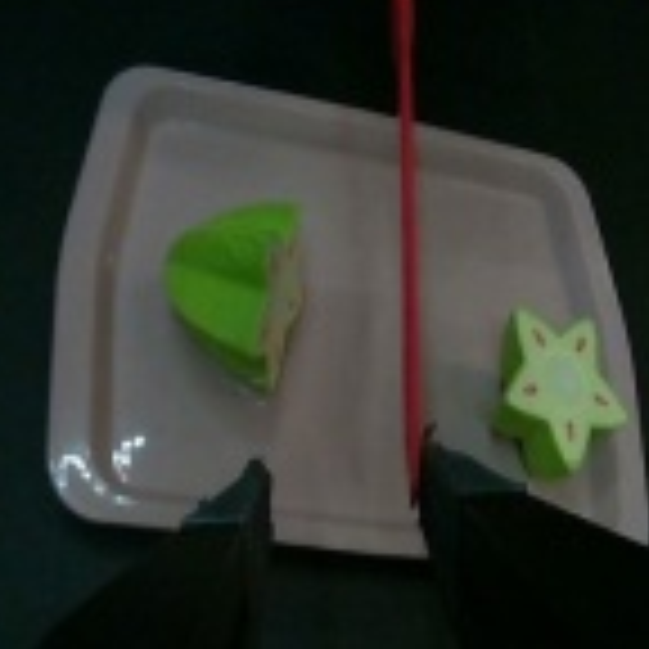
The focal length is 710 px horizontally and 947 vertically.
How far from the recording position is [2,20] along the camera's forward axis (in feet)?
1.061

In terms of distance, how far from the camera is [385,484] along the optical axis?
0.872 feet

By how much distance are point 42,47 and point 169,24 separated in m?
0.059

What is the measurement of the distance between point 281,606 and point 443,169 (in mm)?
178

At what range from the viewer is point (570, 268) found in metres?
0.328

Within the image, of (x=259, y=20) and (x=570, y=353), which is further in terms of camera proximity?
(x=259, y=20)

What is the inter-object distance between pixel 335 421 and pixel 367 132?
11.1 centimetres

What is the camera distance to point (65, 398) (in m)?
0.240

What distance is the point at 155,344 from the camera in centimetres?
26.8

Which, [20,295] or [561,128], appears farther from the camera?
[561,128]

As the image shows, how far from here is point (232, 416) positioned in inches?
10.38

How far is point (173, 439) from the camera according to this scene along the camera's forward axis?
25.5 cm

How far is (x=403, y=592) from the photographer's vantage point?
0.828 ft

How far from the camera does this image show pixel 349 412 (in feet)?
0.905

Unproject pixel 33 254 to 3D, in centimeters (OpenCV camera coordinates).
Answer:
(-11.3, -2.0, 27.8)

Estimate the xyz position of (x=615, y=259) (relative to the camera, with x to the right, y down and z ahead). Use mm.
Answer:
(143, -24, 348)

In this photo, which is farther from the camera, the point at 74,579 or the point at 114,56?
the point at 114,56

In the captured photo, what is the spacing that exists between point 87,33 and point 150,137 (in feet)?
0.192

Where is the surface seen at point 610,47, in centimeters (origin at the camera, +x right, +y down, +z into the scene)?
(16.6, -12.0, 41.3)

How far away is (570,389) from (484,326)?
0.058 metres

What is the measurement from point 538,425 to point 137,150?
18.2 cm
